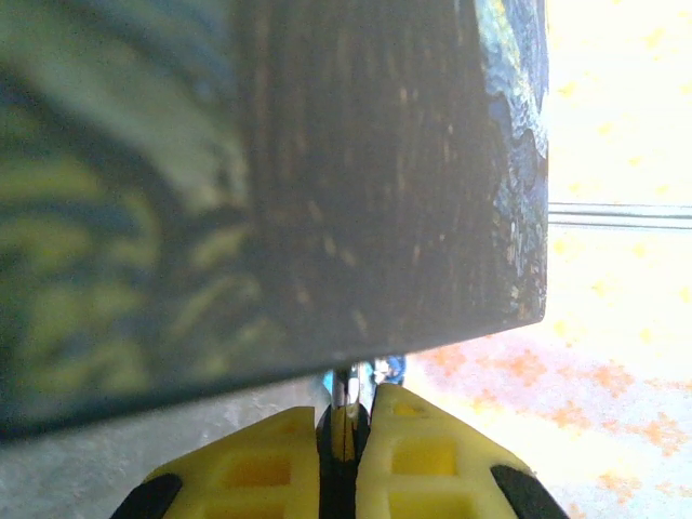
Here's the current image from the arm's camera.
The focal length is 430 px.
Along the depth axis, the spot at <574, 311> lies beyond the spot at <650, 68> by 0.235 m.
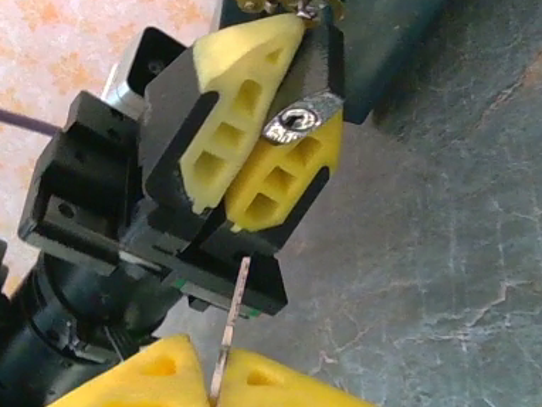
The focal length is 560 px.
Along the depth axis, the spot at <13, 9> lies beyond the spot at <135, 73> by 0.440 m.
